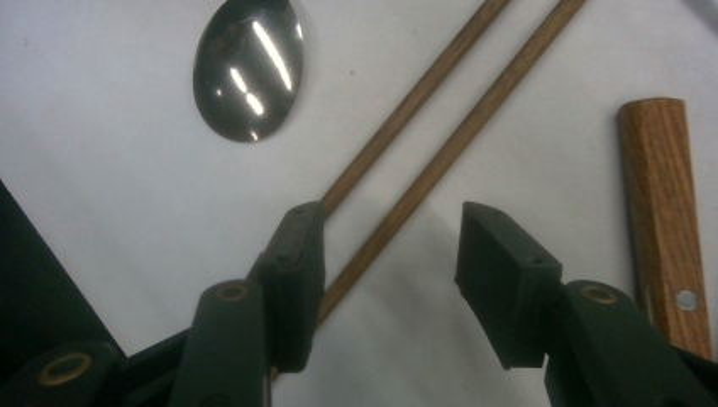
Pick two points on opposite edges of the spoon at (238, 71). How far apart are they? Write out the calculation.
Physical size ~ 3.7 cm
Edges: (193, 71), (302, 71)
Apparent size = 302 - 193 = 109 px
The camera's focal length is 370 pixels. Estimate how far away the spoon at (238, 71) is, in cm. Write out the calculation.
Depth = focal length * physical size / apparent size = 370 * 3.7 / 109 = 12.6 cm
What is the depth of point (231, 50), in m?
0.127
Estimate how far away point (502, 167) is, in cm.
12.3
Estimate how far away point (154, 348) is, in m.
0.062
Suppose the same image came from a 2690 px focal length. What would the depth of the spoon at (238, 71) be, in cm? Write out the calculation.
Depth = focal length * physical size / apparent size = 2690 * 3.7 / 109 = 91.3 cm
